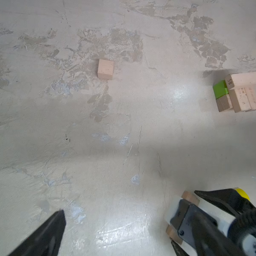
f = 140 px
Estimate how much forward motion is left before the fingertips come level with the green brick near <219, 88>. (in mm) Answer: 249
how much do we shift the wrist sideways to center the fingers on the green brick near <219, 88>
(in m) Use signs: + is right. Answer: 0.20
